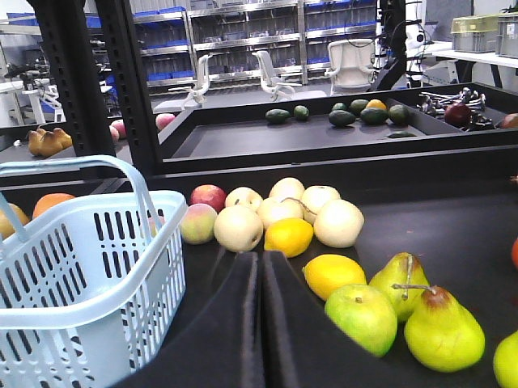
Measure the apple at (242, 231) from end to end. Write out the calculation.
Physical size ≈ 8.4 cm
Endpoints: (218, 214), (258, 242)
Apparent size = sqrt((258 - 218)^2 + (242 - 214)^2) = 49 px
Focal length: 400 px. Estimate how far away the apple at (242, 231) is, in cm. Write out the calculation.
Distance = focal length * physical size / apparent size = 400 * 8.4 / 49 = 68.6 cm
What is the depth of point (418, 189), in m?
0.87
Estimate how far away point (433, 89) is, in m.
1.61
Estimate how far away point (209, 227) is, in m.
0.73
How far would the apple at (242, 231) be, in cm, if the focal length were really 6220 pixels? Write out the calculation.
Distance = focal length * physical size / apparent size = 6220 * 8.4 / 49 = 1066.3 cm
